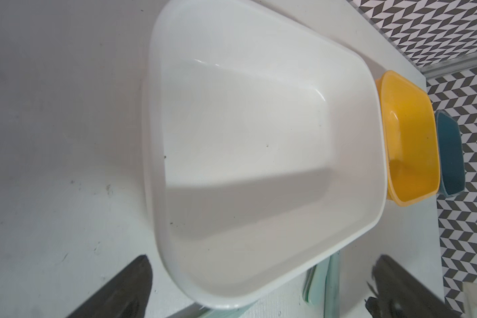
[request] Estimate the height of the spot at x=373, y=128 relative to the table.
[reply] Approximately 5.9 cm
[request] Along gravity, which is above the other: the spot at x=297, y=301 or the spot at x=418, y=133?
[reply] The spot at x=418, y=133
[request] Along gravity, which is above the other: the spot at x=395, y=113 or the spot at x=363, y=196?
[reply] The spot at x=363, y=196
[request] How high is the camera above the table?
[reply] Approximately 17.2 cm
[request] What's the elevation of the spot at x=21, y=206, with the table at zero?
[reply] Approximately 0.0 cm
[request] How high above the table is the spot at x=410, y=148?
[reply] Approximately 2.6 cm
